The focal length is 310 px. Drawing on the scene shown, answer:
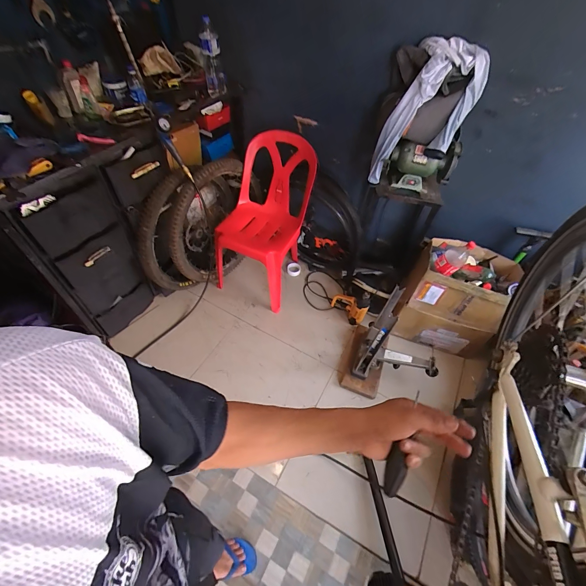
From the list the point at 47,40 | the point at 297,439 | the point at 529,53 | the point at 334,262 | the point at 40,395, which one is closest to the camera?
the point at 40,395

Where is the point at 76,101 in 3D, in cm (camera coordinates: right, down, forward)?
(-88.5, -78.3, 125.3)

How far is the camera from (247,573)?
1.064 meters

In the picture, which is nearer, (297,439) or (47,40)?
(297,439)

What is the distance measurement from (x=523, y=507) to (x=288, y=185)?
4.877ft

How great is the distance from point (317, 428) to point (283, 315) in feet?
4.661

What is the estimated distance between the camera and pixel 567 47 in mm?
1009

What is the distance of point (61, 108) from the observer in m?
1.239

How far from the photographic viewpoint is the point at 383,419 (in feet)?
1.385

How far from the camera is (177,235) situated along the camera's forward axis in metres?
1.435

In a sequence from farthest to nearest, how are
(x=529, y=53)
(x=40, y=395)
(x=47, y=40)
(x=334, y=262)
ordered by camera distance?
(x=334, y=262), (x=47, y=40), (x=529, y=53), (x=40, y=395)

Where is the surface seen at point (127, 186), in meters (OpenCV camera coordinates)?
(-0.678, -0.435, 1.259)

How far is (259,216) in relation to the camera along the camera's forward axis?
5.359 feet

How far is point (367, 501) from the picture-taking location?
118.2cm

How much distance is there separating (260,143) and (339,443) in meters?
1.449

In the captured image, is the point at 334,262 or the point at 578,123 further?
the point at 334,262

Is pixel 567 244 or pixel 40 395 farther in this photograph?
pixel 567 244

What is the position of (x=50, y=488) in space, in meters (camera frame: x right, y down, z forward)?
(-0.147, 0.119, 0.187)

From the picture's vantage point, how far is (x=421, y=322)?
1.555 metres

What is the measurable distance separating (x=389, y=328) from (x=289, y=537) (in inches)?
34.85

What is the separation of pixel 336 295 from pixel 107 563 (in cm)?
158.9

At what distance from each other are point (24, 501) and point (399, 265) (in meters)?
1.789

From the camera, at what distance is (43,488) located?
0.182 meters
